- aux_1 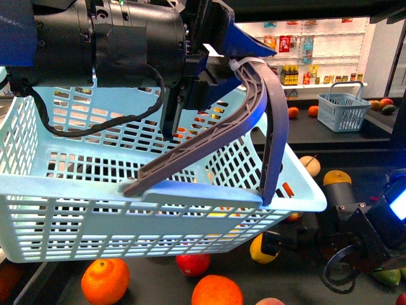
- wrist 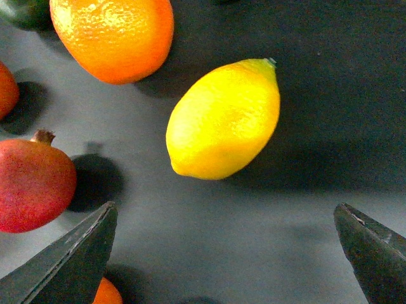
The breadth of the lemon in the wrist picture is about 6.9 cm.
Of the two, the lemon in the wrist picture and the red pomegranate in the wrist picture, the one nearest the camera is the lemon.
